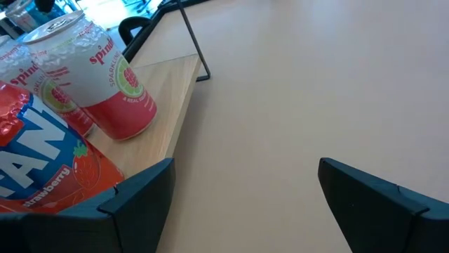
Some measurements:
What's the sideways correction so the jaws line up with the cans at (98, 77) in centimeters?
12.6 cm to the left

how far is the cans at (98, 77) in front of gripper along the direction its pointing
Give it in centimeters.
11.0 cm

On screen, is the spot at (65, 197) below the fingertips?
yes

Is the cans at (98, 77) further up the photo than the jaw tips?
yes

